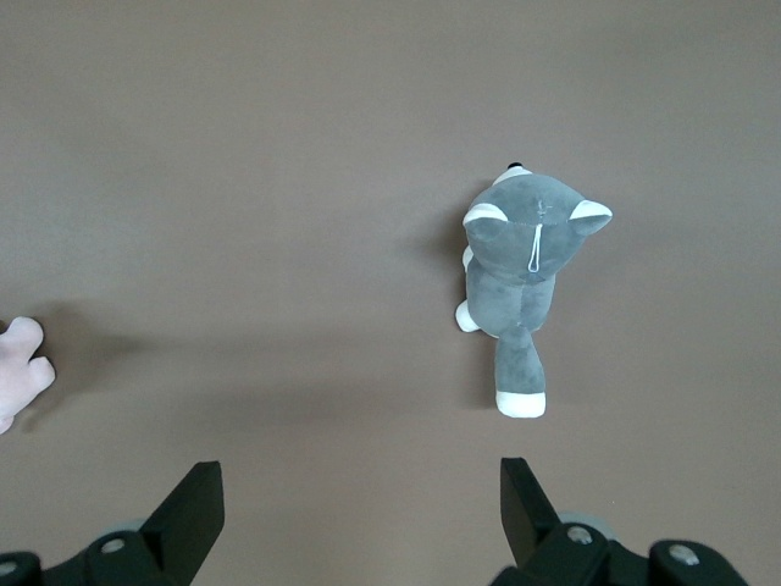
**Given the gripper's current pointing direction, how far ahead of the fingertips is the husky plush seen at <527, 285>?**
13.2 inches.

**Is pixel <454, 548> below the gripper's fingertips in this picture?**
Yes.

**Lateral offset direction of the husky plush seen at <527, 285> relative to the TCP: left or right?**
Right.

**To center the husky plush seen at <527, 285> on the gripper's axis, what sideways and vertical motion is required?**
6.1 inches to the right, 1.2 inches up.

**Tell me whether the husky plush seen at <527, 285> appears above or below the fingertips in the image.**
Above.

